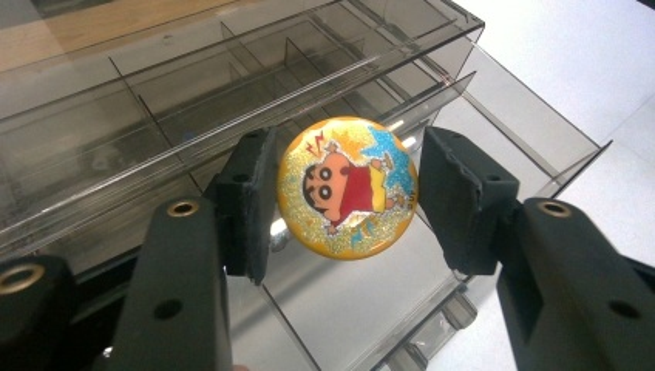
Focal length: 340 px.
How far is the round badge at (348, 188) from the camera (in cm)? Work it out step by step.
Physical size ≈ 4.4 cm
Opposite edges: (278, 188), (416, 188)
Apparent size = 416 − 278 = 138 px
Depth = focal length × physical size ÷ apparent size = 340 × 4.4 ÷ 138 = 10.8 cm
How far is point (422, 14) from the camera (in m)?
0.17
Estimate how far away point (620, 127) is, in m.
0.29
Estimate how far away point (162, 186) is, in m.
0.11
